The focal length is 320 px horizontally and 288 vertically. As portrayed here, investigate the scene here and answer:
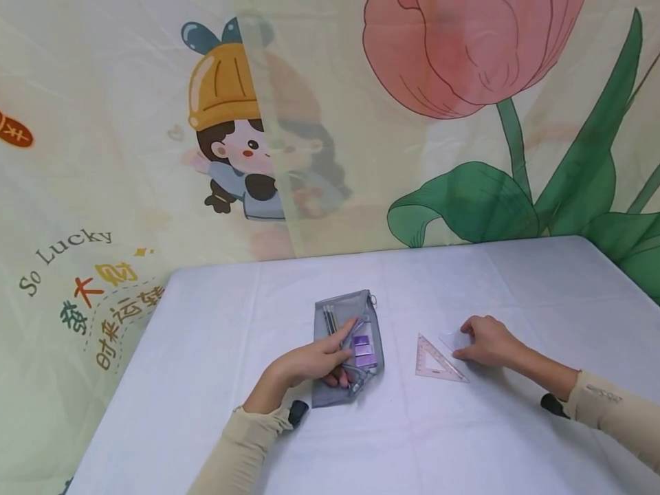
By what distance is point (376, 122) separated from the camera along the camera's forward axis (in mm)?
509

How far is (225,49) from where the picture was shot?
454 mm

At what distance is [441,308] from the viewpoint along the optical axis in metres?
0.636

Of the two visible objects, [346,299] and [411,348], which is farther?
[346,299]

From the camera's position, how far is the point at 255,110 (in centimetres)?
50.3

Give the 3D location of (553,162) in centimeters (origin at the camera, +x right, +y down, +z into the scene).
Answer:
(42.0, -17.8, 57.7)

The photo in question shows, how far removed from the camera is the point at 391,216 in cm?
67.7

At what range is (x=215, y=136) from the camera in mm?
562

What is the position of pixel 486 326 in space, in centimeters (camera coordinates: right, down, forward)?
(25.3, 14.3, 50.4)

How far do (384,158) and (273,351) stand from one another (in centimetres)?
43.0

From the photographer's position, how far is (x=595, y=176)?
2.123ft

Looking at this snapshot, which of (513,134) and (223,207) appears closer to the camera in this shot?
(513,134)

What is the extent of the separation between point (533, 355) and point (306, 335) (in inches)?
14.73

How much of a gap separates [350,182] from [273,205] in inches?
6.30

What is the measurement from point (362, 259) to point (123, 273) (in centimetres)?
50.4

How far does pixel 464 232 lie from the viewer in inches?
28.23

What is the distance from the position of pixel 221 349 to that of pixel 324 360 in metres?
0.236

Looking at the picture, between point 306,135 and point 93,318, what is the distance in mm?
568

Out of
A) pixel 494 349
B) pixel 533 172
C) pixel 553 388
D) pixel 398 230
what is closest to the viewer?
pixel 553 388

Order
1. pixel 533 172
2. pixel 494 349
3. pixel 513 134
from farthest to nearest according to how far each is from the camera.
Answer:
1. pixel 533 172
2. pixel 513 134
3. pixel 494 349

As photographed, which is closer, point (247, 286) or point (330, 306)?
point (330, 306)

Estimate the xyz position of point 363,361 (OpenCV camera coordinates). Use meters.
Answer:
(0.057, 0.213, 0.541)

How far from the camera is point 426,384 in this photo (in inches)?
20.17
